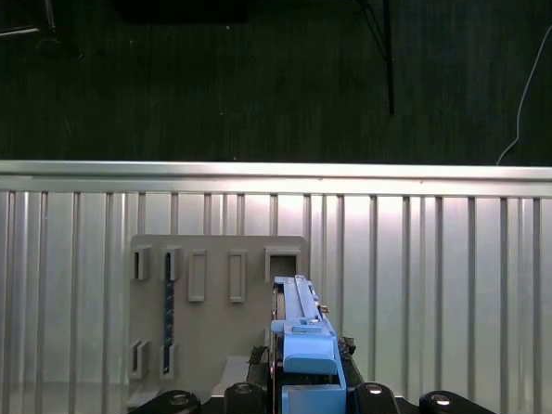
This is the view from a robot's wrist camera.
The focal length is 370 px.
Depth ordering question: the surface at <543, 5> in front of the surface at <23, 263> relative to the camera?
no
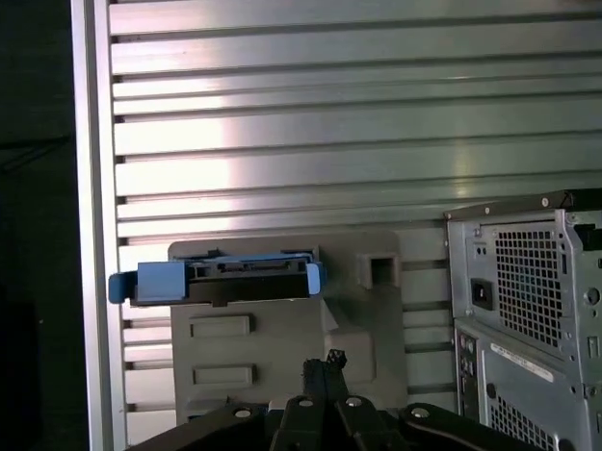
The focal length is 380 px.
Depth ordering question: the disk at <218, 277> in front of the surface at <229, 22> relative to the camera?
yes
